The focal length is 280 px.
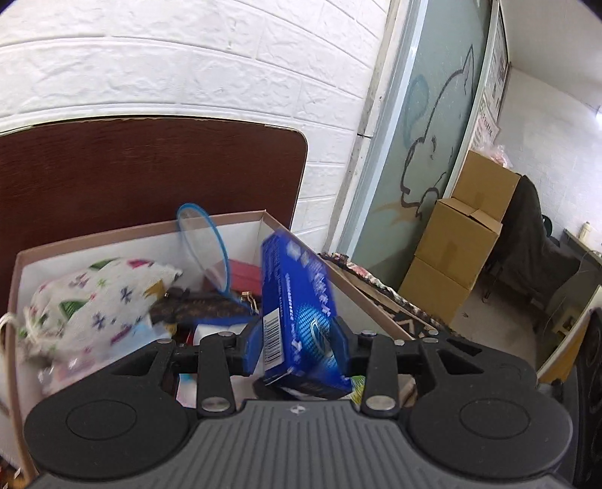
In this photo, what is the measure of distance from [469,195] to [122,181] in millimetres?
1487

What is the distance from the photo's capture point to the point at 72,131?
0.574ft

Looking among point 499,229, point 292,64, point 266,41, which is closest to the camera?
point 266,41

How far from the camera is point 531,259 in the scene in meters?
1.338

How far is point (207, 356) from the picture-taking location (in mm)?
84

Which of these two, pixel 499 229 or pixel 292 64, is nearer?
pixel 292 64

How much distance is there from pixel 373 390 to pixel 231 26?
388 mm

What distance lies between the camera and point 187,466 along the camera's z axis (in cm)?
3.8

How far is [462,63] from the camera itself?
761mm

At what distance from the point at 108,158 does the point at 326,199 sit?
460 mm

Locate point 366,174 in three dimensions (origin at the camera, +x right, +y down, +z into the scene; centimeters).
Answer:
(16.2, -18.5, 61.6)

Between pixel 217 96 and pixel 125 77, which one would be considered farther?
pixel 217 96

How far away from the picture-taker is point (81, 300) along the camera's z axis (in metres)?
0.153

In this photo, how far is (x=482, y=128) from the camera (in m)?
1.232

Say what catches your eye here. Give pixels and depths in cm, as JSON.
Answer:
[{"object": "dark red box", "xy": [245, 278], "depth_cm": 30.1}, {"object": "open cardboard container", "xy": [113, 235], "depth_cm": 23.9}, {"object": "brown board", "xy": [151, 169], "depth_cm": 25.5}, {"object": "blue medicine box", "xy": [301, 312], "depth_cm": 14.9}, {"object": "floral cloth pouch", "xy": [94, 301], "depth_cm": 16.1}]

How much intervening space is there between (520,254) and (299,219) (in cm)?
164.0

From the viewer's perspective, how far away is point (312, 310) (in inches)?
6.09

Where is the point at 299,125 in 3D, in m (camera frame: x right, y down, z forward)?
(0.005, -0.216, 0.435)
